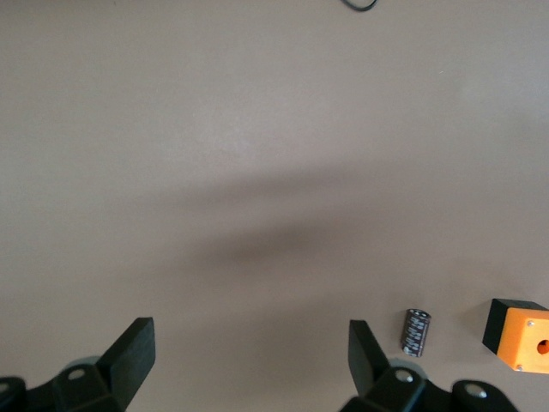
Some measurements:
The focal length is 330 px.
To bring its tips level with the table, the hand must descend 0.296 m.
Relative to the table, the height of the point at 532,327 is 0.061 m.
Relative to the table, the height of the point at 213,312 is 0.000 m.
